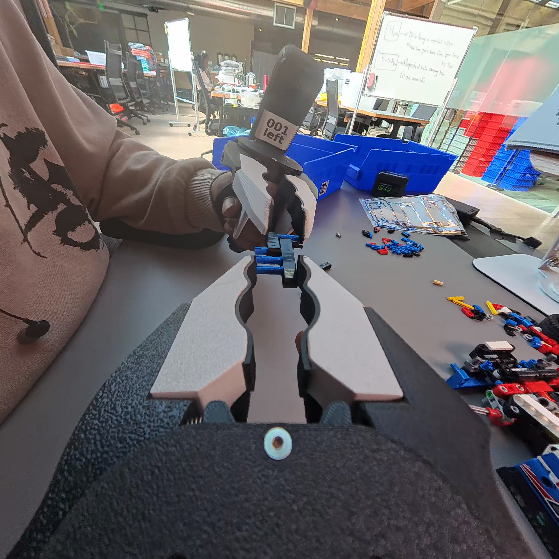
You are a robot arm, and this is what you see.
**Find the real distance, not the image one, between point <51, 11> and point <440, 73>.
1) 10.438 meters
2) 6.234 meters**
2)

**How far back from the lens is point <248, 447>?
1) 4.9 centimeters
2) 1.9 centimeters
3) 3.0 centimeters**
1)

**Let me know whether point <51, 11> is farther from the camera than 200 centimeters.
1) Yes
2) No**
1)

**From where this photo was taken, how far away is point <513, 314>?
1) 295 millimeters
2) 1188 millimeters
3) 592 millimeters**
1)

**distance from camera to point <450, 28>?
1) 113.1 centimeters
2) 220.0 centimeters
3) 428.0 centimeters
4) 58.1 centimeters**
2)

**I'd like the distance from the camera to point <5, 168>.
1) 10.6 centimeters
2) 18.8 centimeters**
2)

